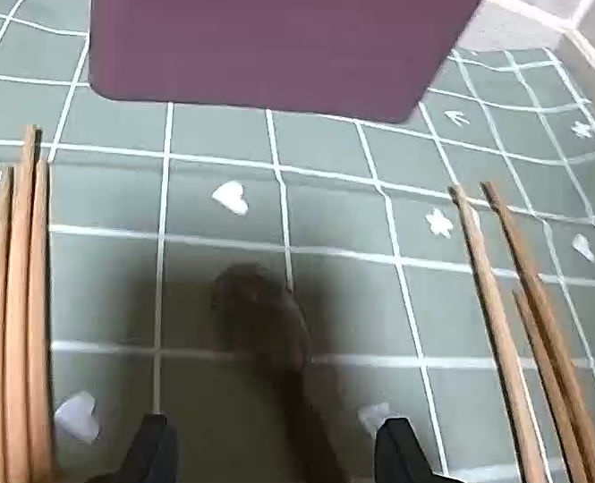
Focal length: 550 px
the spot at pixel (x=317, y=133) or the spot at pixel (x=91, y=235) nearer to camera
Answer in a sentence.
The spot at pixel (x=91, y=235) sits closer.
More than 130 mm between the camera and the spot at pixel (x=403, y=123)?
Yes
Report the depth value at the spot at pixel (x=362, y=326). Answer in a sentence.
I'd say 208 mm.
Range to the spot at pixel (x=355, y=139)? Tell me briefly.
283 mm or so.
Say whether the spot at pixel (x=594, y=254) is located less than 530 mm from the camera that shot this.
Yes
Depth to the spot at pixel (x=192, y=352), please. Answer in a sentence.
Its depth is about 181 mm.
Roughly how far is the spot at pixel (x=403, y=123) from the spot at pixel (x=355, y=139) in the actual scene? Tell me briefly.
43 mm or so.
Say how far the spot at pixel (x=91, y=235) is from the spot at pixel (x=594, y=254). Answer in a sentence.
I get 265 mm.
